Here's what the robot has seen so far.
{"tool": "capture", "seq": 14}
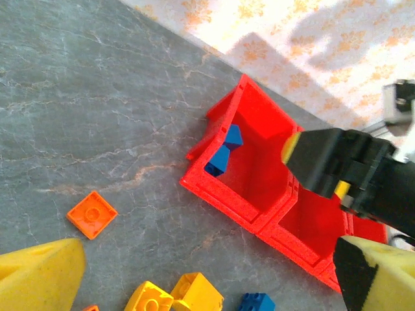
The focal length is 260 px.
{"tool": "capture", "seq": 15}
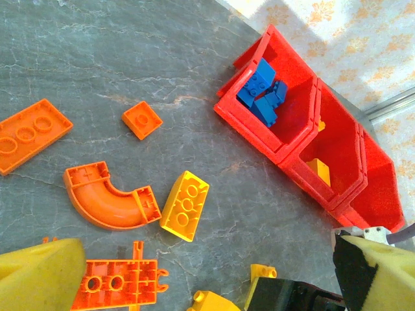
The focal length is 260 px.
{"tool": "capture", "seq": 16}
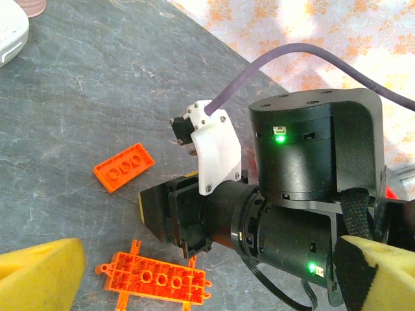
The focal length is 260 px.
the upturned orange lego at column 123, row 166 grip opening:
3.4 centimeters
